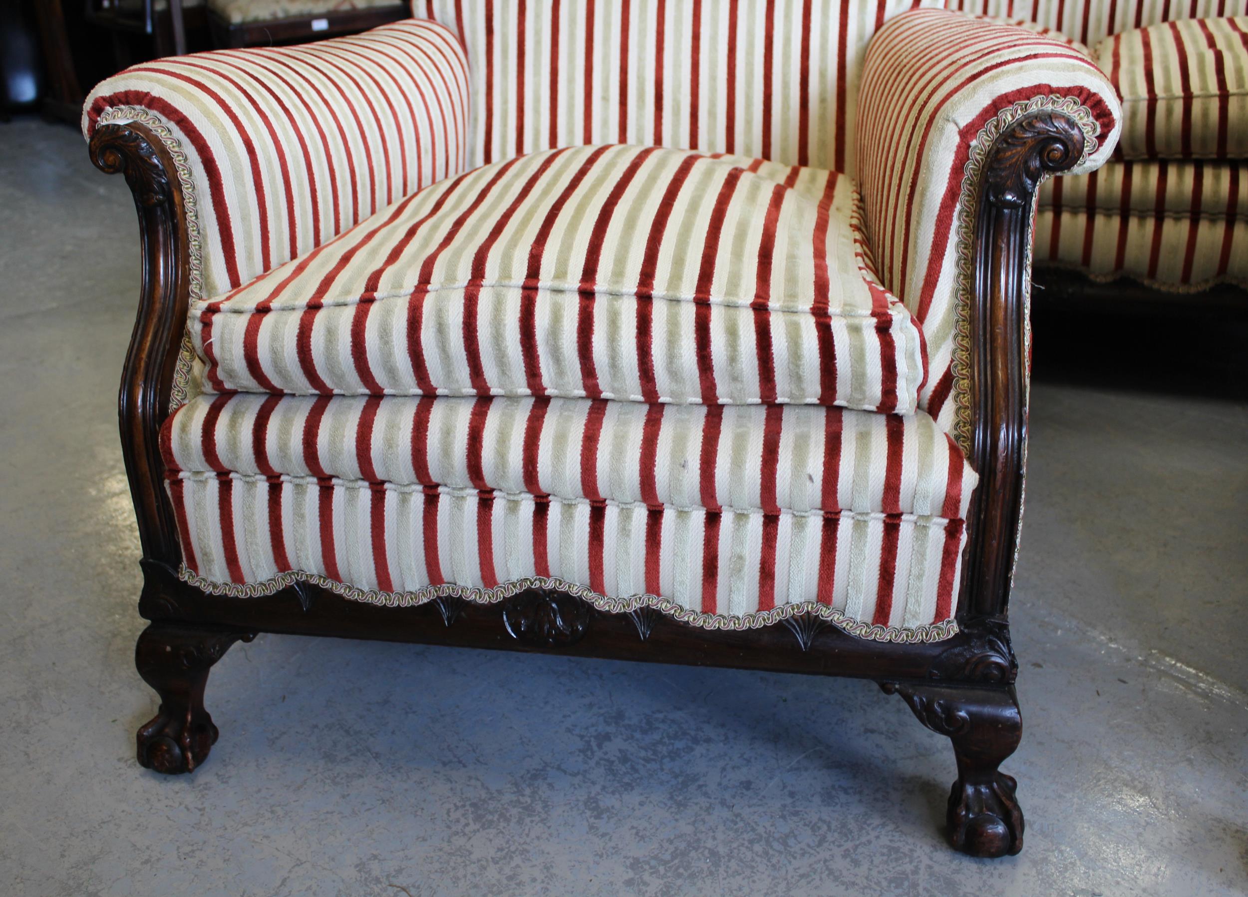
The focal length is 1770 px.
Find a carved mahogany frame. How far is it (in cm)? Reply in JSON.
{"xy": [570, 626], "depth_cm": 137.1}
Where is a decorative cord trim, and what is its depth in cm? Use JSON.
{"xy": [589, 595], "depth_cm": 135.3}
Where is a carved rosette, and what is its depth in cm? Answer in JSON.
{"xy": [1032, 156], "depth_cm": 126.4}
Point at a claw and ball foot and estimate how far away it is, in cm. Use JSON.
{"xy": [976, 761], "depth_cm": 134.5}
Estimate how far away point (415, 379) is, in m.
1.339
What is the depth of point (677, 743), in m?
1.474
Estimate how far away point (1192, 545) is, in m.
1.771
